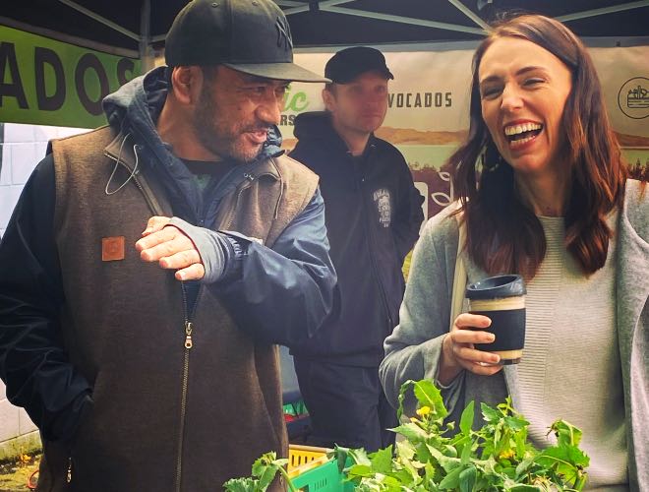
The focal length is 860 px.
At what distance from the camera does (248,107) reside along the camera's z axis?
6.86 ft

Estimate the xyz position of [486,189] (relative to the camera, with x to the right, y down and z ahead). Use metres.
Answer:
(0.36, -0.13, 1.92)

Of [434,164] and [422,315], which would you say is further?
[434,164]

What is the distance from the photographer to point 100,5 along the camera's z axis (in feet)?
8.11

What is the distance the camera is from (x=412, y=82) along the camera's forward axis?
2479mm

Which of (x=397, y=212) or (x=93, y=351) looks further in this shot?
(x=397, y=212)

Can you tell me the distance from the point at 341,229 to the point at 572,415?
3.10 ft

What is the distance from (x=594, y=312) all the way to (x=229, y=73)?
1007 millimetres

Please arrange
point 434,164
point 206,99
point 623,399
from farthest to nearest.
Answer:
point 434,164 > point 206,99 > point 623,399

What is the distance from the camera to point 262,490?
1060 mm

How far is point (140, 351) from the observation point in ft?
6.64

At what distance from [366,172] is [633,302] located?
103 cm

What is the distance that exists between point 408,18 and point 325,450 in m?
1.24

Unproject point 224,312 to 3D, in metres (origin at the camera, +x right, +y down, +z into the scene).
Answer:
(-0.24, 0.16, 2.03)

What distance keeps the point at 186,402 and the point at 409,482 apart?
3.66 feet

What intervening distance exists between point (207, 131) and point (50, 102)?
0.56 metres

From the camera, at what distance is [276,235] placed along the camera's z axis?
210 cm

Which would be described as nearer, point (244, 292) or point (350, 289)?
point (244, 292)

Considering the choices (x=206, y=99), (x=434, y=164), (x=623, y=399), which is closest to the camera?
(x=623, y=399)

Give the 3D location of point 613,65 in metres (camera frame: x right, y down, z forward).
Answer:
(0.76, -0.47, 2.25)

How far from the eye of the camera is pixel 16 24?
7.48 feet

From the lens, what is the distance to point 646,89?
7.39 feet

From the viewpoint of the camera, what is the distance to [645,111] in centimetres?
224
